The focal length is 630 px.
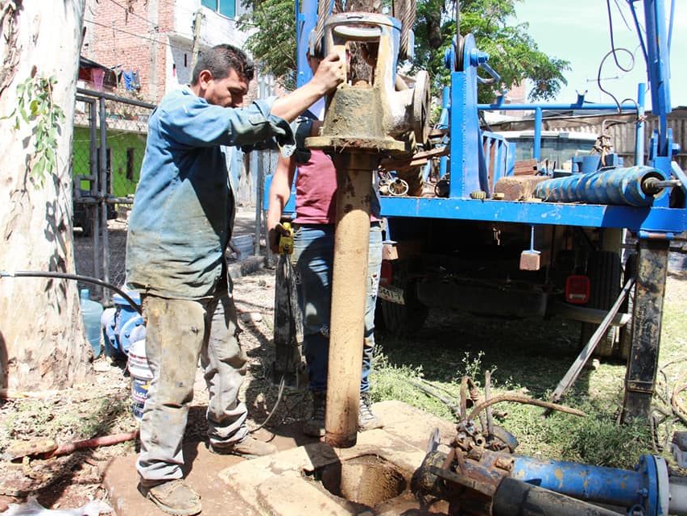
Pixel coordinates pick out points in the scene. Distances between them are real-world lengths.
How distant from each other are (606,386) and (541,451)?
56.7 inches

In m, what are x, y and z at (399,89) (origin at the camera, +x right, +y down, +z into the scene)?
(0.22, -0.65, 2.41)

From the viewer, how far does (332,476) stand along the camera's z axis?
302 centimetres

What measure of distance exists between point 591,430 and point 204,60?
2826 mm

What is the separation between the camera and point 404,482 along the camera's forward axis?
301 centimetres

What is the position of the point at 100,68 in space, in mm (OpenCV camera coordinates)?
(-8330, -6467, 21312)

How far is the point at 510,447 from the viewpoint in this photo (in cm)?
259

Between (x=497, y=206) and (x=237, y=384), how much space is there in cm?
200

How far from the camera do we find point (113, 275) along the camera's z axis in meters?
9.44

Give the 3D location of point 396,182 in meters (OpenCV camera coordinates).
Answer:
(0.38, -0.54, 4.52)

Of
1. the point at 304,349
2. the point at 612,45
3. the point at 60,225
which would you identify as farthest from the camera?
the point at 612,45

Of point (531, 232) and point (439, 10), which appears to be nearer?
point (531, 232)

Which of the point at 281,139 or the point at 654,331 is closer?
the point at 281,139

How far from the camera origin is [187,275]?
270cm

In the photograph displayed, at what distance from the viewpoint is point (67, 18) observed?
413cm

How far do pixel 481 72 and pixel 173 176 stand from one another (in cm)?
1105

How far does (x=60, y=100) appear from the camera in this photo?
4156 mm

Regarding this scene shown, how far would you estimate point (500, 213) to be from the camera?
4.00 m

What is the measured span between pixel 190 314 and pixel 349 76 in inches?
48.2

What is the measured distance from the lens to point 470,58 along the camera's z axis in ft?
14.7

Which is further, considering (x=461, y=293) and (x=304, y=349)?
(x=461, y=293)

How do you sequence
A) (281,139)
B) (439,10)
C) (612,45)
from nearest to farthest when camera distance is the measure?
(281,139)
(612,45)
(439,10)

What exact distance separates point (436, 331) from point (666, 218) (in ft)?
10.3
